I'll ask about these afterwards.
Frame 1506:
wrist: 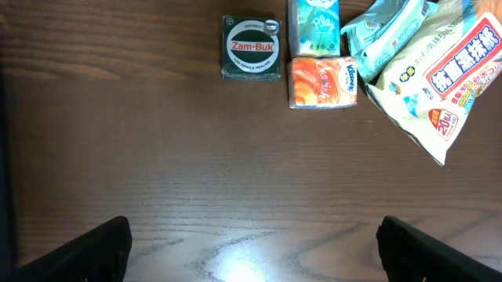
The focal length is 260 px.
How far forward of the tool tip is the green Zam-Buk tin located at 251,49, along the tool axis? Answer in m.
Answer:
0.216 m
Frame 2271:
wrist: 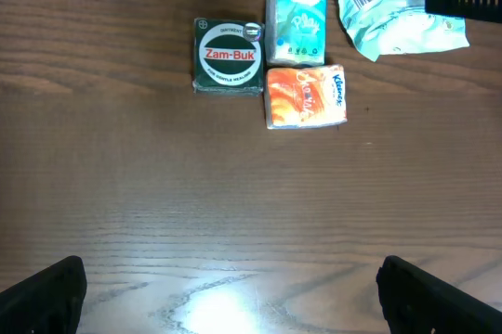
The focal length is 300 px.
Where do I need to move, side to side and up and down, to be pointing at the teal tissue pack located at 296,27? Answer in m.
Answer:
right: 0.059 m, then up: 0.067 m
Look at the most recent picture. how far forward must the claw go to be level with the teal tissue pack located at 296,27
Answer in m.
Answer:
0.225 m
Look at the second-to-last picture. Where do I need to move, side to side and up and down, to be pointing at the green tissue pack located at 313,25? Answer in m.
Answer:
right: 0.065 m, then up: 0.065 m
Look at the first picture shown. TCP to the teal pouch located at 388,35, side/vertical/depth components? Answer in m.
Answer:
right: 0.147 m, then up: 0.055 m, then forward: 0.226 m
